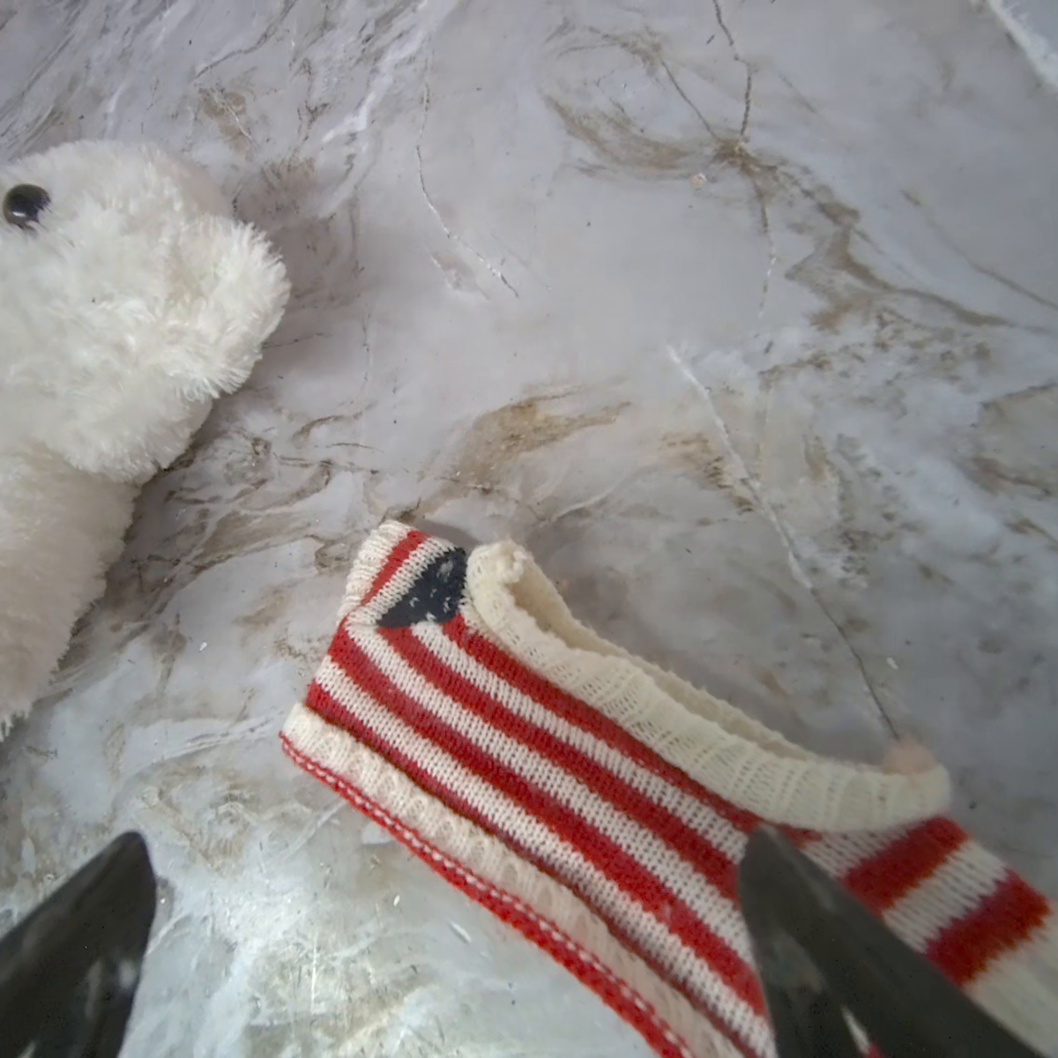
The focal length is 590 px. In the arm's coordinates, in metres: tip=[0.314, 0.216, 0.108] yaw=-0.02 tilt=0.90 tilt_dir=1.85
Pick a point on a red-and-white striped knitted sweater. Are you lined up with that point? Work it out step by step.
Red-and-white striped knitted sweater: at (558, 773)
Spot straight below the gripper: (548, 820)
Error right in the image ≈ 0.004 m
Error up in the image ≈ 0.011 m
Image right, in the arm's axes = (cos(yaw), sin(yaw)) = (cos(-0.02), sin(-0.02)) = (1.000, -0.020)
Image up, in the arm's axes = (-sin(yaw), cos(yaw)) = (0.020, 1.000)
Move = error right × image right + error up × image up = 0.004 × (1.000, -0.020) + 0.011 × (0.020, 1.000) = (0.004, 0.011) m
Goal = tip + move = (0.314, 0.216) + (0.004, 0.011) = (0.318, 0.227) m
Length of the move = √(0.004² + 0.011²) = 0.012 m
Lined up (within 0.02 m)? 0.012 < 0.02, so yes
